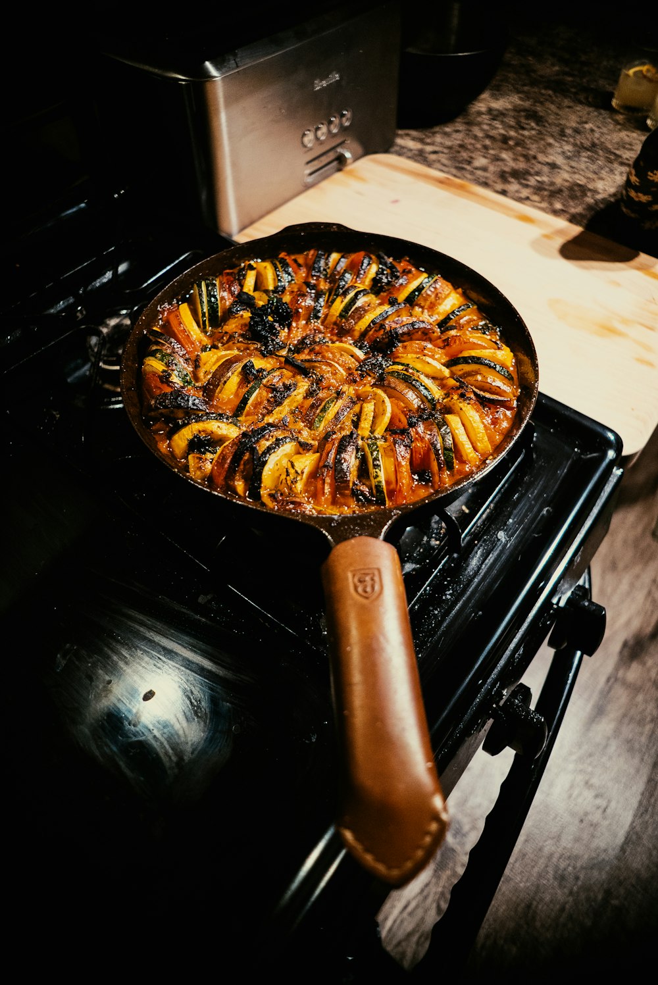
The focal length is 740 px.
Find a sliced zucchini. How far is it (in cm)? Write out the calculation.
Pixel: (203, 431)
Opposite edges: (170, 443), (235, 424)
Size in pixels = √((235 − 170)² + (443 − 424)²) = 68 px
Physical size ≈ 4.4 cm
Depth = focal length × physical size ÷ size in pixels = 740 × 4.4 ÷ 68 = 47.9 cm
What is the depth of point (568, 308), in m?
0.705
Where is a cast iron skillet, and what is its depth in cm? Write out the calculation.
Pixel: (362, 582)
Opposite edges: (318, 223), (402, 883)
Size in pixels = √((402 − 318)² + (883 − 223)²) = 665 px
Physical size ≈ 30.4 cm
Depth = focal length × physical size ÷ size in pixels = 740 × 30.4 ÷ 665 = 33.8 cm
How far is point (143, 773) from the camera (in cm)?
41.6
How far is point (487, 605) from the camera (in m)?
0.473
